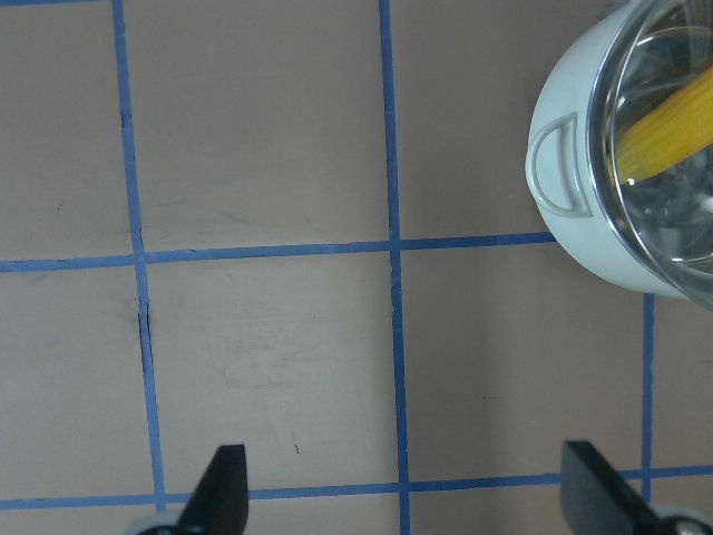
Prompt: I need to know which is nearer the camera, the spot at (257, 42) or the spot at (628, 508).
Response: The spot at (628, 508).

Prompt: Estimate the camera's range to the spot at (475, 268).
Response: 0.486 m.

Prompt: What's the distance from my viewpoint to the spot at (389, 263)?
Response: 0.485 m.

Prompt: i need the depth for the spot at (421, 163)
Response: 0.476 m.

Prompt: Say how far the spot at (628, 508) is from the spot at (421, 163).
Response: 0.395 m.

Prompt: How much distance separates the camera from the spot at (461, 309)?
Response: 0.490 m.

